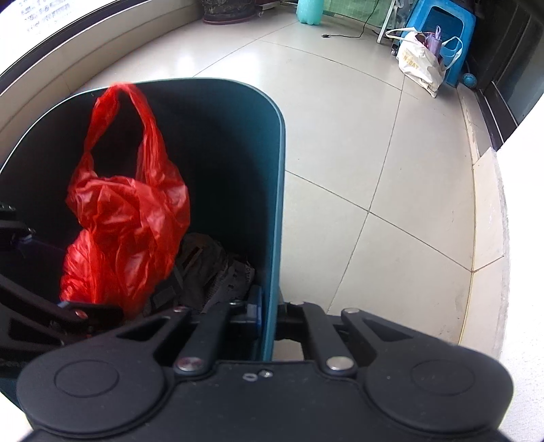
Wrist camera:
Measured from the camera, the point at <375, 77> is 70.3 cm away.
Judging by eye, the point at <421, 75> is 68.5 cm from the camera.
In camera coordinates, the point at <317, 150> has a depth of 51.3 cm.
In the depth comparison of the point at <418, 133> and the point at <419, 226>, the closer one is the point at <419, 226>.
From the lens, the point at <338, 295> is about 38.1 cm away.
The point at <421, 75> lies at a distance from the point at <338, 295> of about 89.7 cm.
The range from the camera to the point at <123, 386> is 4.4 cm.
The distance of the point at <317, 150> from the point at <375, 77> is about 49.6 cm.
